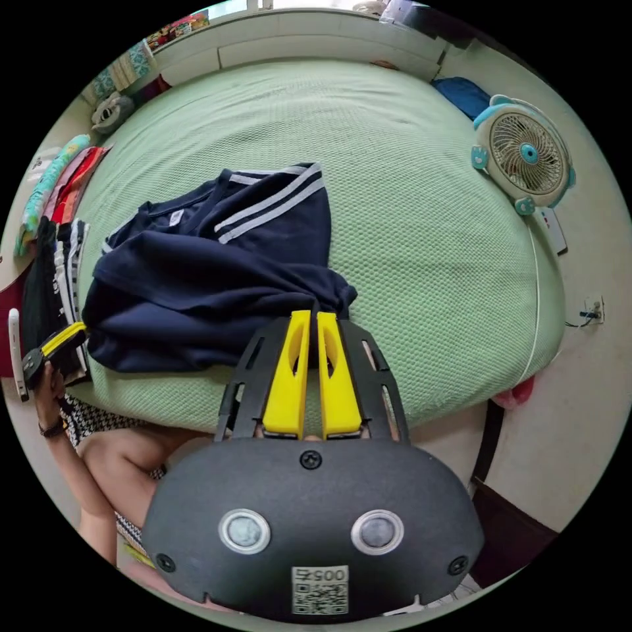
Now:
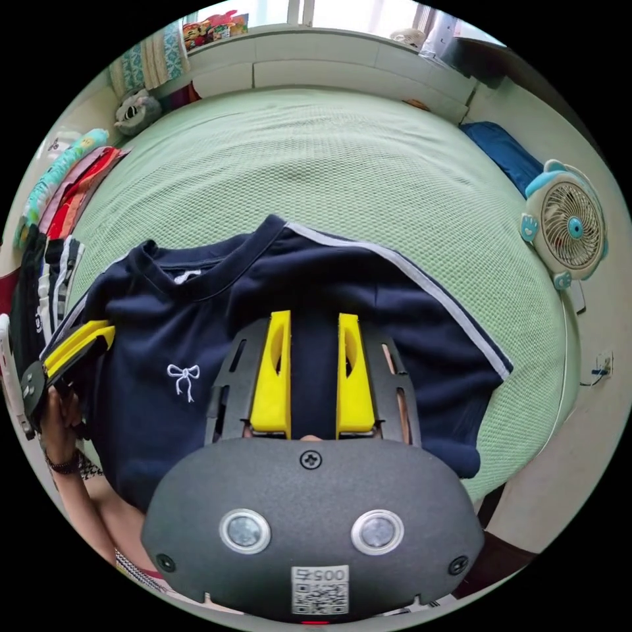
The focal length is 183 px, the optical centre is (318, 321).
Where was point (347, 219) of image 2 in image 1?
[281, 159]
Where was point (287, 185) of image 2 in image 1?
[241, 145]
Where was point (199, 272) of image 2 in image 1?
[183, 210]
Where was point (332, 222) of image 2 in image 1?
[270, 162]
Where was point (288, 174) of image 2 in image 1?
[242, 137]
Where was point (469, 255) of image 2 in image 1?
[389, 169]
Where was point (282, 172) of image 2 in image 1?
[238, 137]
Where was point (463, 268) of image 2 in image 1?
[379, 178]
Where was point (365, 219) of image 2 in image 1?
[294, 156]
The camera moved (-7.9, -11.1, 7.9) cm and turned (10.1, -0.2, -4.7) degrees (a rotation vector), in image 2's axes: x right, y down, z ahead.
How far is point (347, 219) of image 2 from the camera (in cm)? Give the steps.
Same point in image 1: (281, 159)
Lens distortion: too large to triangulate
Depth ≈ 21.2 cm
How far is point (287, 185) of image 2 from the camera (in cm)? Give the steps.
Same point in image 1: (241, 145)
Lens distortion: too large to triangulate
Depth ≈ 22.7 cm
